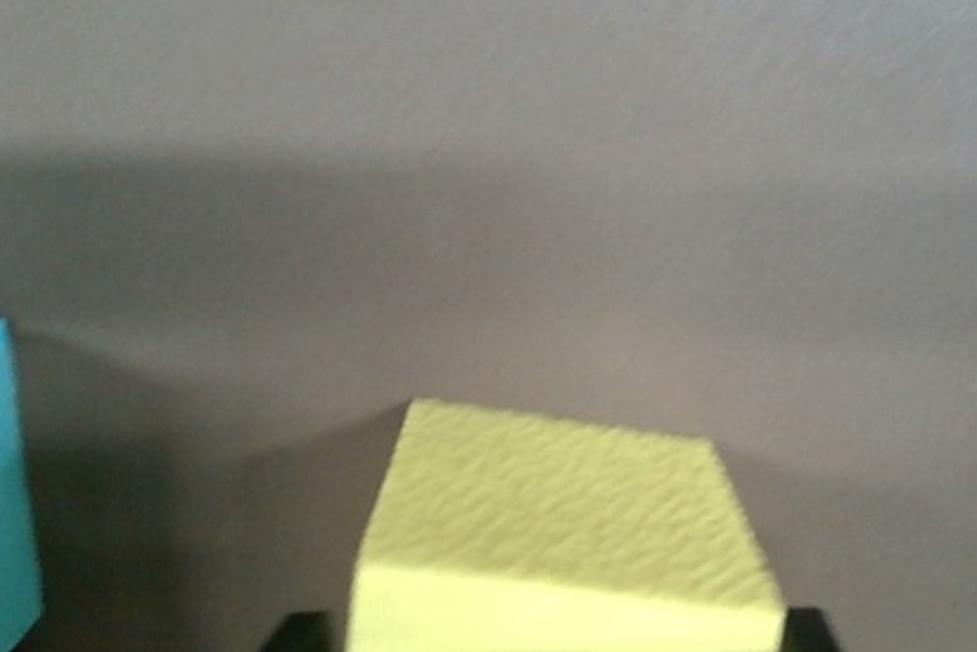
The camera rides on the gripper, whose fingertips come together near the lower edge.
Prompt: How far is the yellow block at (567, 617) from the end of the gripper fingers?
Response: The yellow block at (567, 617) lies roughly 0.044 m from the fingertips.

